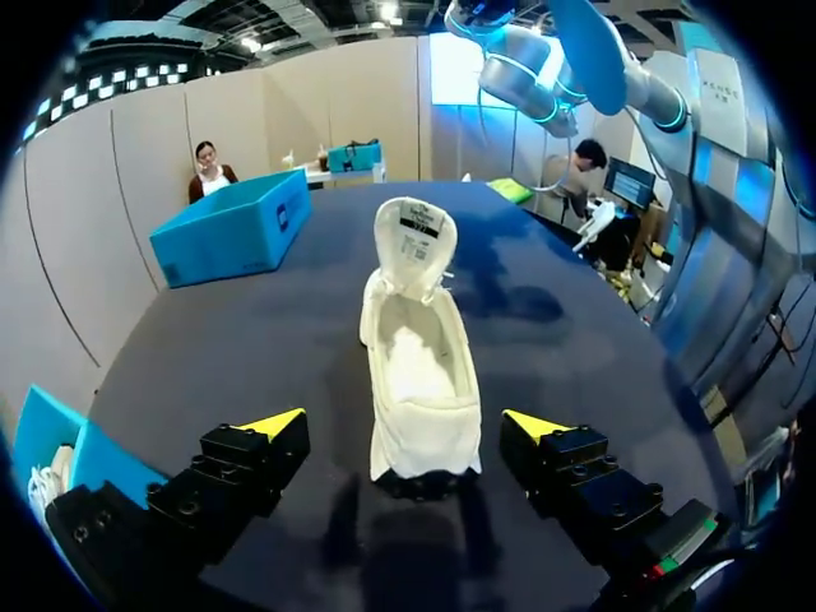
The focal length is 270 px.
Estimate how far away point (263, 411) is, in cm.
24.5
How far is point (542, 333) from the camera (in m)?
0.328
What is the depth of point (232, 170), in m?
1.695
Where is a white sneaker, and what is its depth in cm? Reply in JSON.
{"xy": [426, 404], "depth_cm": 12.9}
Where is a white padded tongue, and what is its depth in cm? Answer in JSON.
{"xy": [415, 232], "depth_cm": 21.8}
